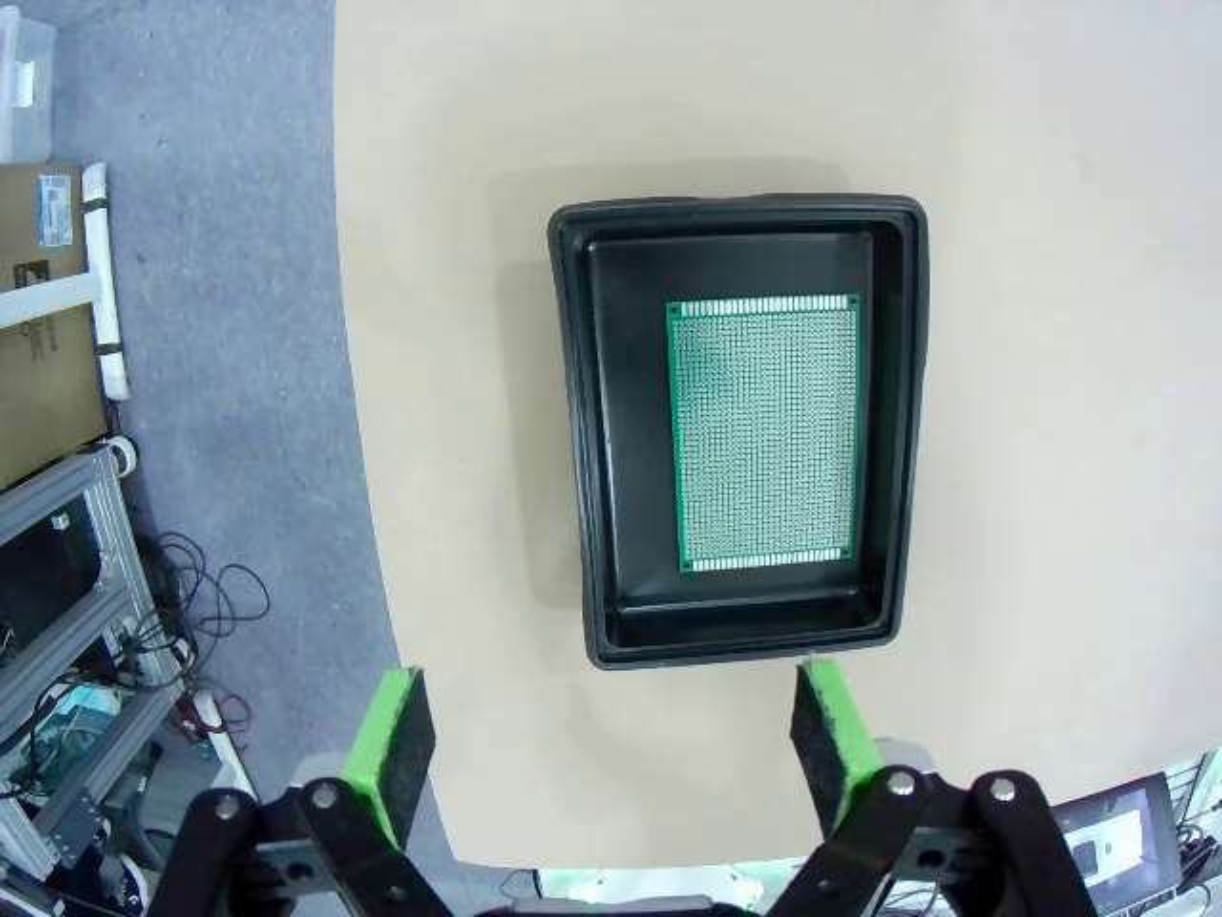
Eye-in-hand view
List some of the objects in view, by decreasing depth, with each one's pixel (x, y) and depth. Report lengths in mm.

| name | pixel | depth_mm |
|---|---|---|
| cardboard box | [50, 390] | 991 |
| black monitor | [1123, 841] | 517 |
| green perforated circuit board | [766, 392] | 275 |
| black plastic tray | [617, 266] | 257 |

